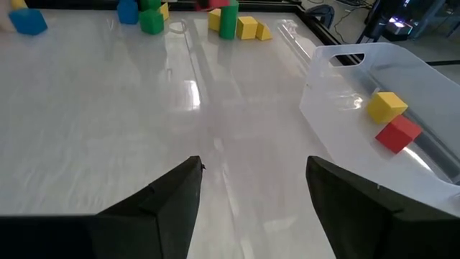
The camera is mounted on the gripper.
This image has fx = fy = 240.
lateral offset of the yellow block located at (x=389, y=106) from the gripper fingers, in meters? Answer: Right: 0.198m.
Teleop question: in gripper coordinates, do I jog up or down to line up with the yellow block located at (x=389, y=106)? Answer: Down.
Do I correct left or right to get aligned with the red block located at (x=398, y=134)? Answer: Right.
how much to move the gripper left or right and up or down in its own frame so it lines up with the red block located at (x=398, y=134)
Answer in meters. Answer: Right: 0.191m; down: 0.047m.
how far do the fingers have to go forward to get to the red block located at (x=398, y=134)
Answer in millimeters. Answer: 162mm.
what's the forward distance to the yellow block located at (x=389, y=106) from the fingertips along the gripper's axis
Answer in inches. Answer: 7.9in.
